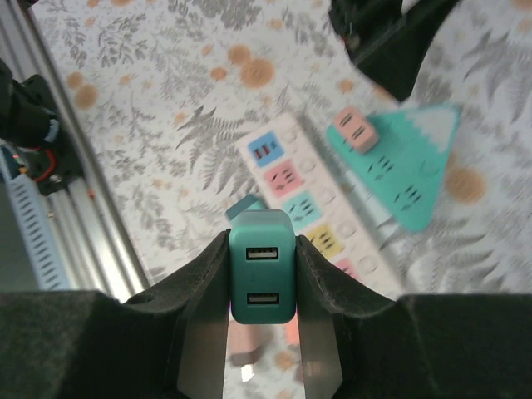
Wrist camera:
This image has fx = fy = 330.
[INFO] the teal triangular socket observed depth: 0.339m
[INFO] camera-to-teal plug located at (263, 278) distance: 0.123m
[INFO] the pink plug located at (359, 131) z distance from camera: 0.315m
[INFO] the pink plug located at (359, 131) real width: 0.028m
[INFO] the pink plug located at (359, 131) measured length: 0.046m
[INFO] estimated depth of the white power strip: 0.370m
